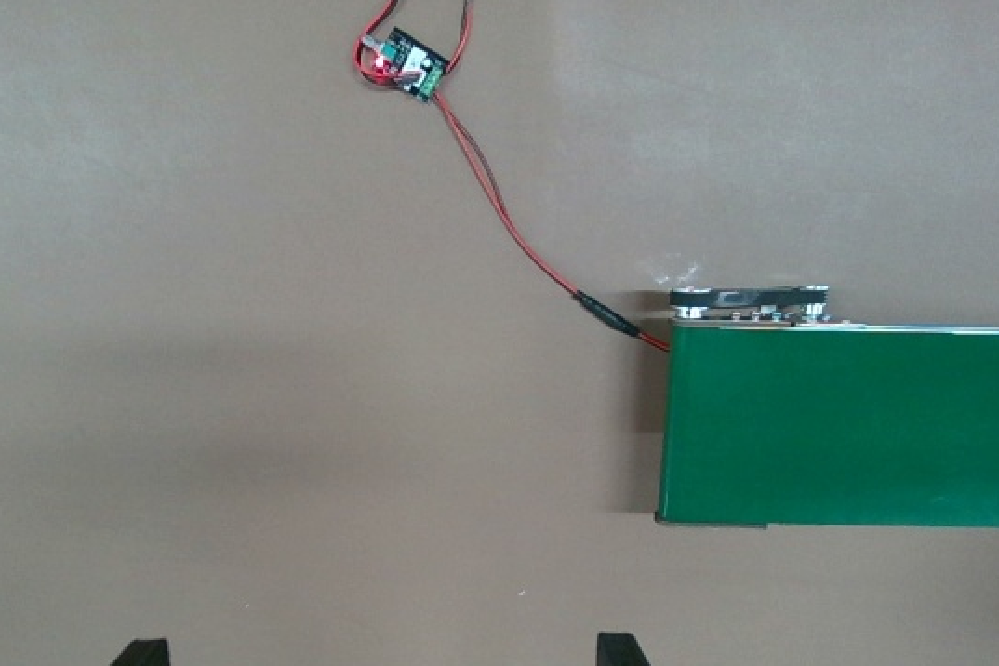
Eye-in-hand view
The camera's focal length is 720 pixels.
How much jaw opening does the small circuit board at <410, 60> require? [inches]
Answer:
Looks like 1.3in.
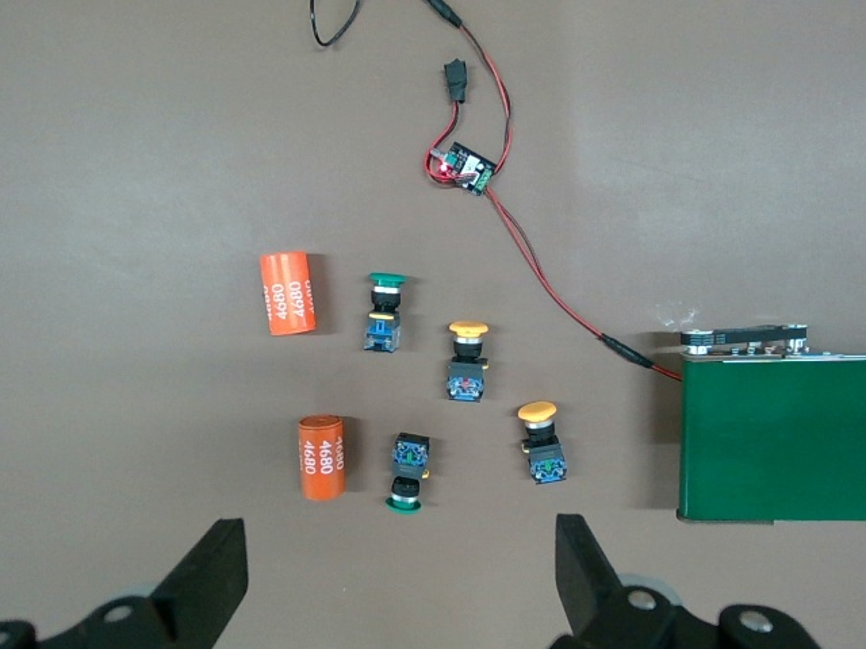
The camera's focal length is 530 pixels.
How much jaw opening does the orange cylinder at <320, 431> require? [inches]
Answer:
Looks like 1.8in.
